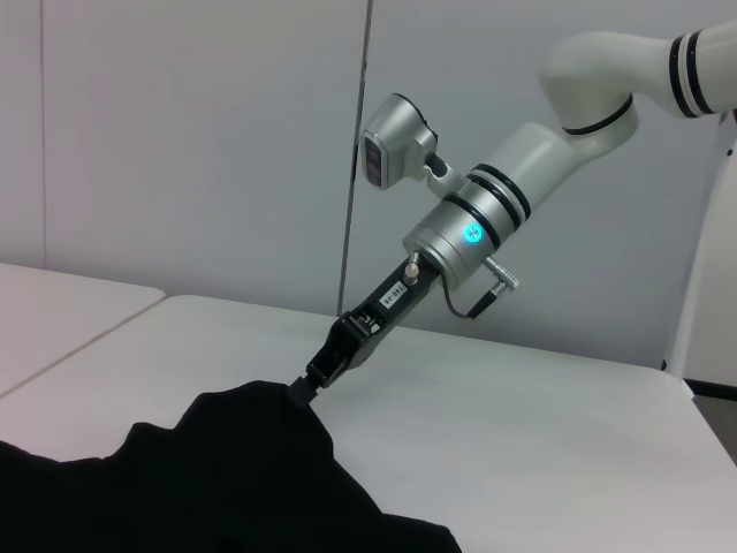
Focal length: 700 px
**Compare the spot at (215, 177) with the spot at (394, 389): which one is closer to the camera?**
the spot at (394, 389)

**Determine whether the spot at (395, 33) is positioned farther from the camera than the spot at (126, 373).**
yes

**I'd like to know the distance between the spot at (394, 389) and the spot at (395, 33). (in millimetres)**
386 mm

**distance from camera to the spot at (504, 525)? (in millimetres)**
465 mm

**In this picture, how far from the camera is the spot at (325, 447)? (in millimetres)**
505 mm

